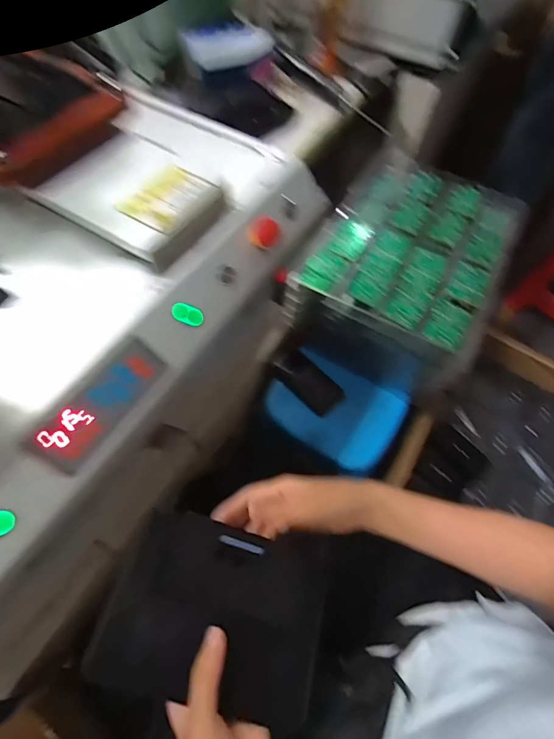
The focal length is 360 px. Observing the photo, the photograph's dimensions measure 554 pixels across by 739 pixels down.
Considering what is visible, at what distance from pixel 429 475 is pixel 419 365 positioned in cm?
27.8

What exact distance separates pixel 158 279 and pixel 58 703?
50.5cm

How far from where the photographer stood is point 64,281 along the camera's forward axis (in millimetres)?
336

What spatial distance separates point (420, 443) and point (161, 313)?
2.240 ft

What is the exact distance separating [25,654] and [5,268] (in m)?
0.49

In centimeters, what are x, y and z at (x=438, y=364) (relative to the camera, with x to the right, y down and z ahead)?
(29.5, -0.9, 66.6)

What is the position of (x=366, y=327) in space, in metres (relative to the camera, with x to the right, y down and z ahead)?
(0.166, -0.078, 0.677)

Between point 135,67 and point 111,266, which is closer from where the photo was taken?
point 111,266

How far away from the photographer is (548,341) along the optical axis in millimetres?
1404

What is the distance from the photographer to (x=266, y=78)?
723 mm

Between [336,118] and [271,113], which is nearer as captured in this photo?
[271,113]

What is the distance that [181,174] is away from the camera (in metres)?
0.35

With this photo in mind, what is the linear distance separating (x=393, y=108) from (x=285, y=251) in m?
0.67

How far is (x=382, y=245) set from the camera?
28.47 inches

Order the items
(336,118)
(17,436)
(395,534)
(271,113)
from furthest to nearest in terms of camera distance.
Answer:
(336,118)
(271,113)
(395,534)
(17,436)

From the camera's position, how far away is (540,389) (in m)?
0.92

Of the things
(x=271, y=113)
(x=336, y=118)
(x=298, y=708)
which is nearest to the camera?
(x=298, y=708)

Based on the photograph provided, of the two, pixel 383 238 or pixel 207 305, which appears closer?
pixel 207 305

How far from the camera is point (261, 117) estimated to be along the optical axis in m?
0.65

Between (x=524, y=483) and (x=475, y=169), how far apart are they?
921mm

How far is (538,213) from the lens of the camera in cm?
140.3

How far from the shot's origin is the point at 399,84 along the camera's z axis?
0.81 metres

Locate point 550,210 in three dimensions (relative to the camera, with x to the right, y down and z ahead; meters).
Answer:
(1.029, -0.598, 1.369)
